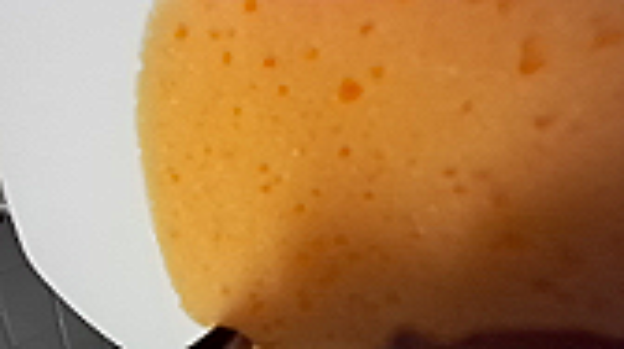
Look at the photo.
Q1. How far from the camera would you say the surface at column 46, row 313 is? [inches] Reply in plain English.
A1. The surface at column 46, row 313 sits 23.7 inches from the camera.

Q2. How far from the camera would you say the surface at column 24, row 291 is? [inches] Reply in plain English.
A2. The surface at column 24, row 291 sits 22.7 inches from the camera.

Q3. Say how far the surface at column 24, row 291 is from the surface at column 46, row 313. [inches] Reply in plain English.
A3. The distance of the surface at column 24, row 291 from the surface at column 46, row 313 is about 2.4 inches.

